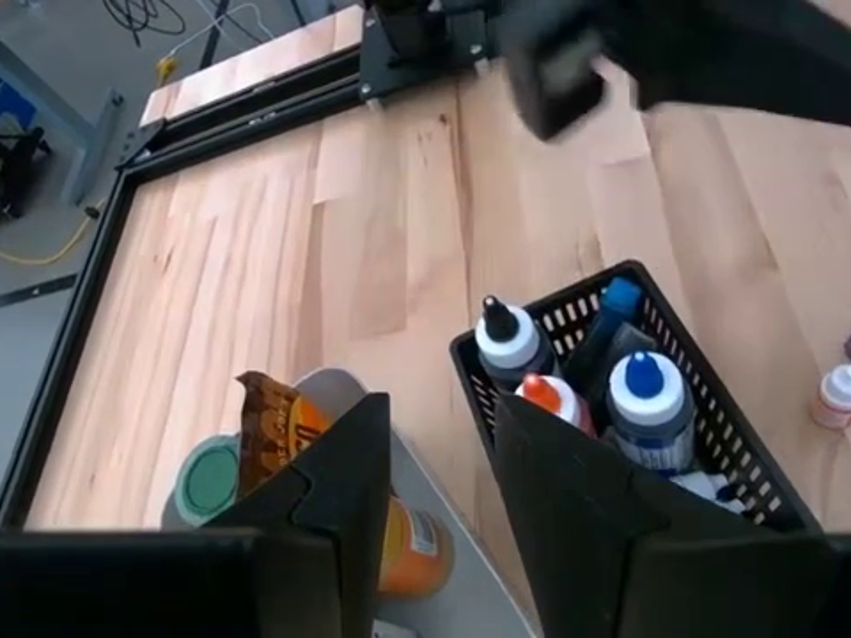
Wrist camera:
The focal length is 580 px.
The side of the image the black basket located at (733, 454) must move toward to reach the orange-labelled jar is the left.
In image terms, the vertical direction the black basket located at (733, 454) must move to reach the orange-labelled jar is down.
